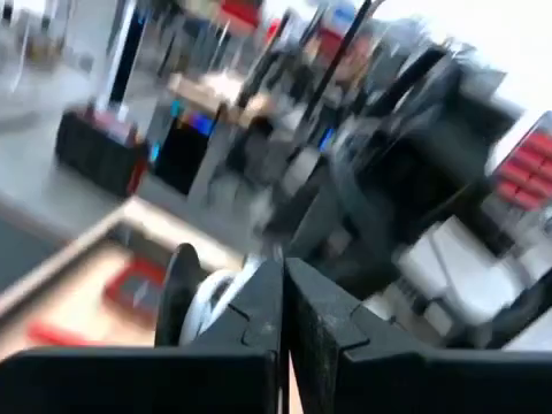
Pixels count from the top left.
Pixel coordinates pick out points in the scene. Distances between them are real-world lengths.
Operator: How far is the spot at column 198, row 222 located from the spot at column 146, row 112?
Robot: ~1873 mm.
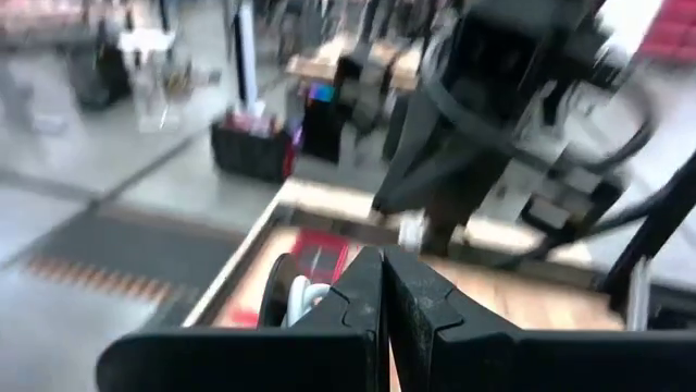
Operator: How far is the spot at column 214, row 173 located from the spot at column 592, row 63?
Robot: ~2564 mm.
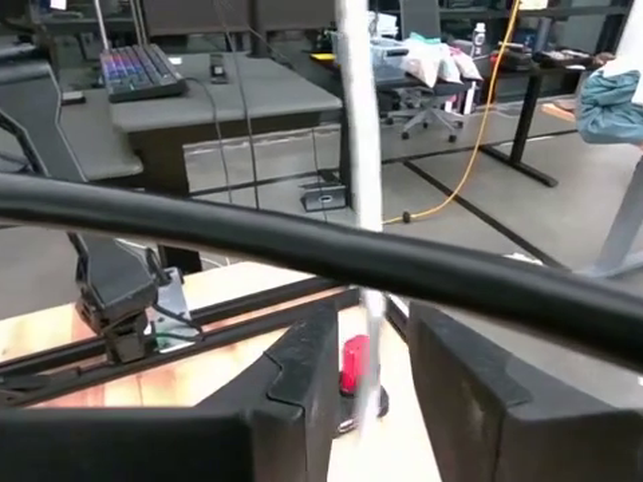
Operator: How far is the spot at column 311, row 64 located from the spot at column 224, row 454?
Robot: ~2776 mm.
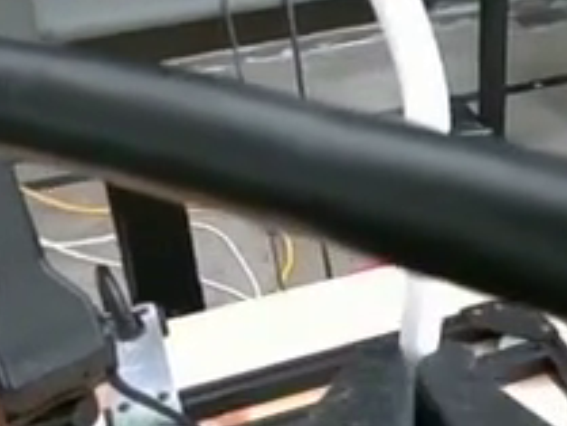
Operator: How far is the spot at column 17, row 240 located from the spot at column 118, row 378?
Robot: ~192 mm.
